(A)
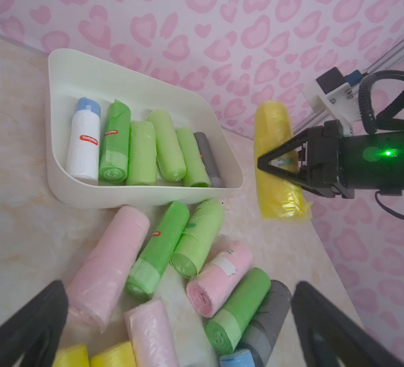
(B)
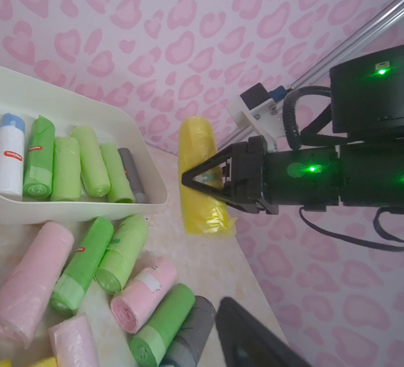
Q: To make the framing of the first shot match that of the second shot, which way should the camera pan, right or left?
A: right
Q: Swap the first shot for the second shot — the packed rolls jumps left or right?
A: left
